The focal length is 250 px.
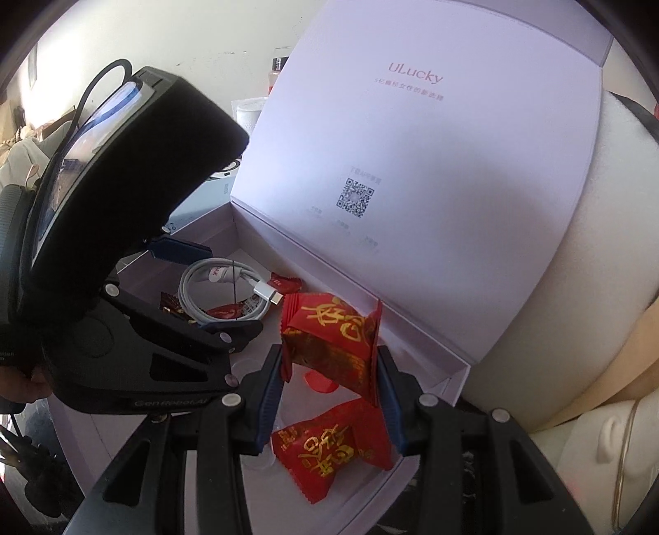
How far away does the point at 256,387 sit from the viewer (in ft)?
0.27

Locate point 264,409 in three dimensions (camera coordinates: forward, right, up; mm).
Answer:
(73, -21, -41)

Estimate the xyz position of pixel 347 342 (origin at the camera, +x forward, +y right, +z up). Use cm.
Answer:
(9.6, 0.8, -2.2)

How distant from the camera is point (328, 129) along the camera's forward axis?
14.1cm

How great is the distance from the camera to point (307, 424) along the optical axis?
0.451 feet

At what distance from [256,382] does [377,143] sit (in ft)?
0.44

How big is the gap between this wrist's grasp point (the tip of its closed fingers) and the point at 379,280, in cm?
5.1

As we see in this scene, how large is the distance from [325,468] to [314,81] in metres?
0.25

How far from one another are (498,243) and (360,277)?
8.2 centimetres

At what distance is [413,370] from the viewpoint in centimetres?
16.0

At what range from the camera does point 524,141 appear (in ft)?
0.27

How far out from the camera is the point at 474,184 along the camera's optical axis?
0.342 ft

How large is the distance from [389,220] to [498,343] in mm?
101

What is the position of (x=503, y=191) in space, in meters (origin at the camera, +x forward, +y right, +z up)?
(0.097, 0.087, 0.046)

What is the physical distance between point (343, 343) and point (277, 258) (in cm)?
12.3

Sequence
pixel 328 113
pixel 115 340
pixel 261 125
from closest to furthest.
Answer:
pixel 115 340, pixel 328 113, pixel 261 125

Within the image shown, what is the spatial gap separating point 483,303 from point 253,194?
0.580 feet

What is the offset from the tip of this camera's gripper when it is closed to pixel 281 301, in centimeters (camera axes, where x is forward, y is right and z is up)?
(7.3, -3.8, 2.3)

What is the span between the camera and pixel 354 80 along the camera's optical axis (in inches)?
4.88

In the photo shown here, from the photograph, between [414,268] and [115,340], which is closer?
[115,340]

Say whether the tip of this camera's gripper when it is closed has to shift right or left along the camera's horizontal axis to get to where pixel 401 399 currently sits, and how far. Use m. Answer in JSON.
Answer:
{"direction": "right", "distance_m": 0.023}

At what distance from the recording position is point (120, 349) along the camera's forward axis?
0.06 m

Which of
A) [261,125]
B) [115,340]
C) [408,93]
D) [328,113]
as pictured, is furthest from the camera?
[261,125]

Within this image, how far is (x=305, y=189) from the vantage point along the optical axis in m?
0.16

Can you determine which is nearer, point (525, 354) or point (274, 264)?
point (525, 354)

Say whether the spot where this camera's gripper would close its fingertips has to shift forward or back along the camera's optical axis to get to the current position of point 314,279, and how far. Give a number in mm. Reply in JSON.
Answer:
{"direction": "forward", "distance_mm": 53}

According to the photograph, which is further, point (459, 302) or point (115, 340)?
point (459, 302)
